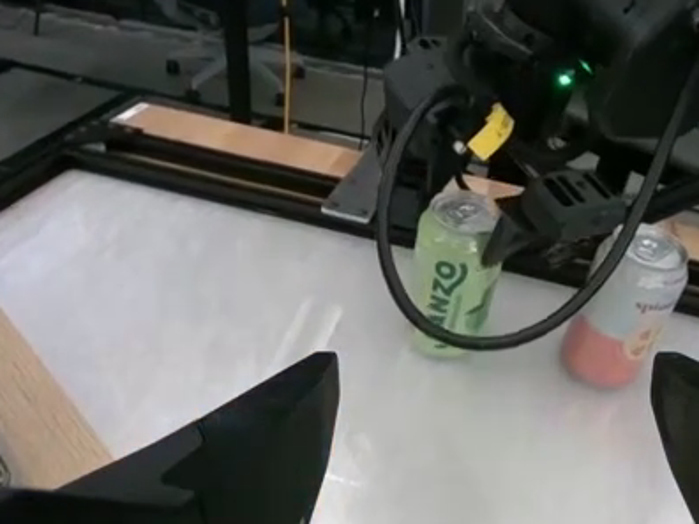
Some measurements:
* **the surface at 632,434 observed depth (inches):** 15.7
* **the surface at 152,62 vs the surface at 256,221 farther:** surface at 152,62
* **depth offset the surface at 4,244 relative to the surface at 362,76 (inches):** -102.3
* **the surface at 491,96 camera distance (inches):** 11.5
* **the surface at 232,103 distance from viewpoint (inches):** 91.9
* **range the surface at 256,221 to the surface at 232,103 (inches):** 73.7
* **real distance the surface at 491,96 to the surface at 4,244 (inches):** 17.8
